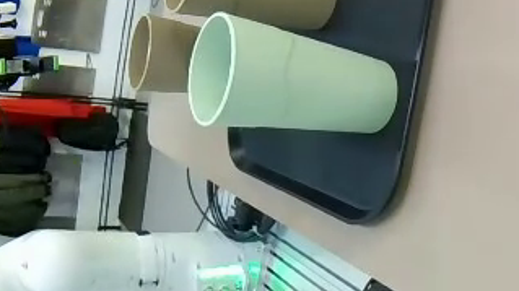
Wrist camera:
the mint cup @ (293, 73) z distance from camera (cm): 42.2
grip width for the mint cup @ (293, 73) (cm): 7.5
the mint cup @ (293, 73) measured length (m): 0.174
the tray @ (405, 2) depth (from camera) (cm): 46.8
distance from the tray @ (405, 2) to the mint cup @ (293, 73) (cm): 13.5
